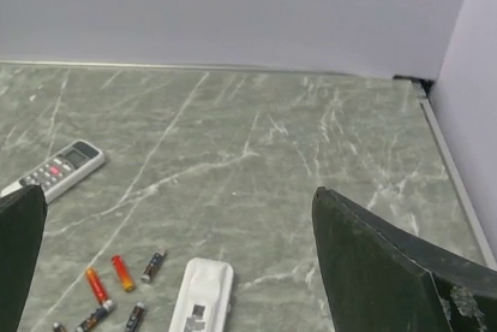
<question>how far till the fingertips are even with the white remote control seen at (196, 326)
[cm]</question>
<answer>Around 6.2 cm</answer>
